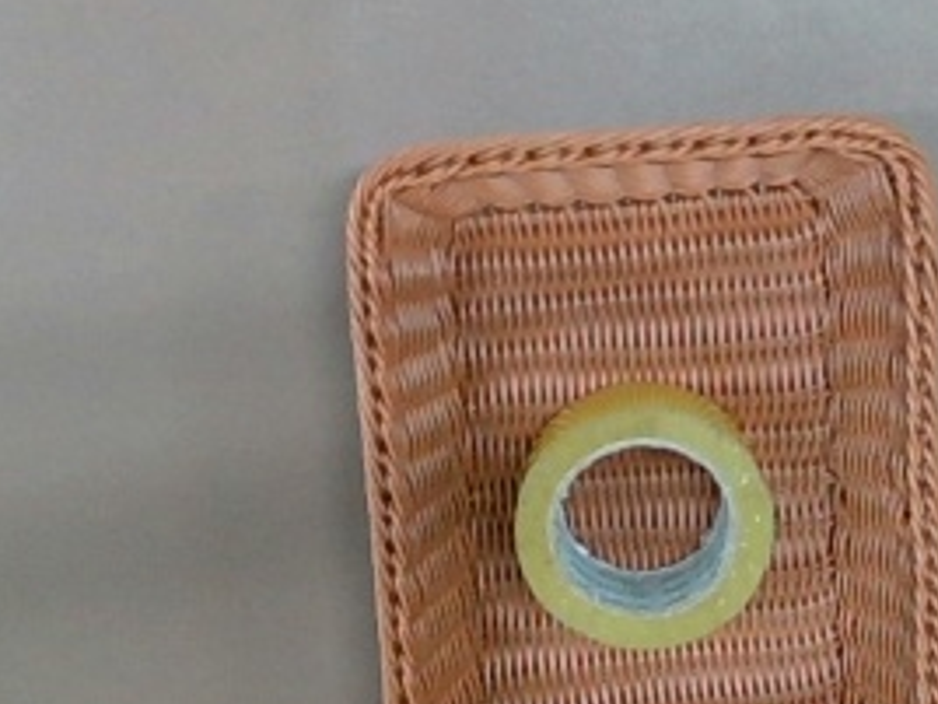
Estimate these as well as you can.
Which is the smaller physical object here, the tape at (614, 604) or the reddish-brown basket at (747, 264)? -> The tape
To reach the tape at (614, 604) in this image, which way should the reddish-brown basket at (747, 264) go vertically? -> Down
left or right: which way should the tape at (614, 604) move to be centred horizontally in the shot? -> Left
